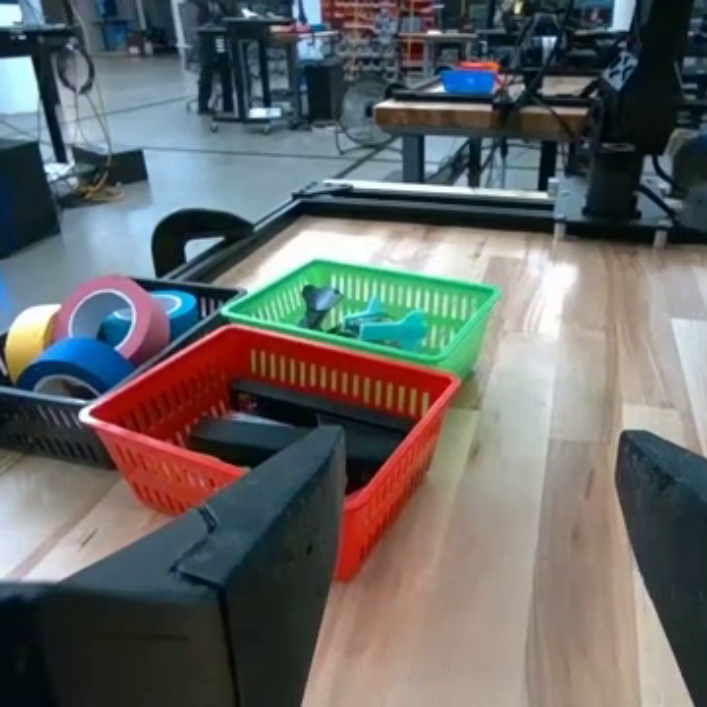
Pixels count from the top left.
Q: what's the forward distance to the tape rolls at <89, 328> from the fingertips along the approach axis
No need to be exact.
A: 0.26 m
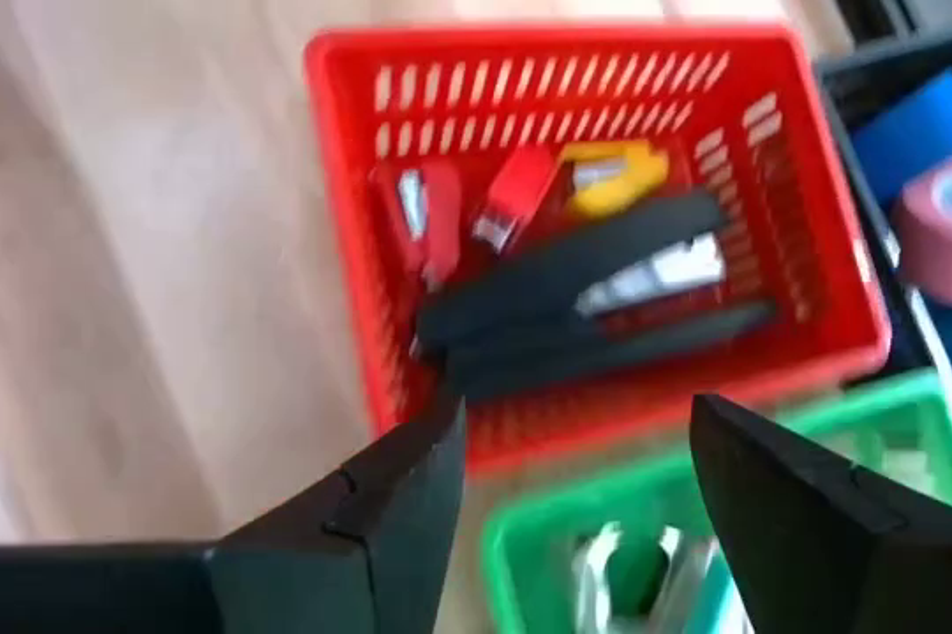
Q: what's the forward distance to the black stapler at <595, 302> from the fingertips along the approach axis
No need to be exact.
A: 0.08 m
